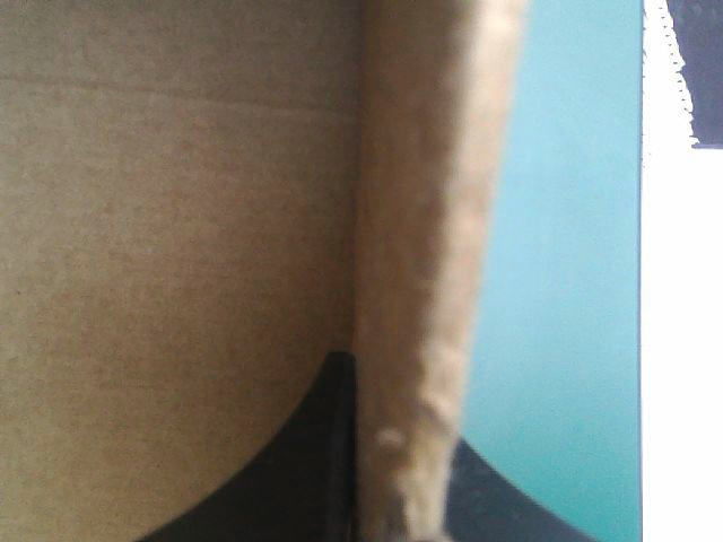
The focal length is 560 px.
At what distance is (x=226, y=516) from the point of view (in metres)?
0.063

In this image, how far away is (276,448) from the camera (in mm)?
81

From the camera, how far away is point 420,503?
6.7cm

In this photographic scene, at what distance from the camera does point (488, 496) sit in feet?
0.227

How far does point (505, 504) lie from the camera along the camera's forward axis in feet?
0.221

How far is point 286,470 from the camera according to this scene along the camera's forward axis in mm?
75
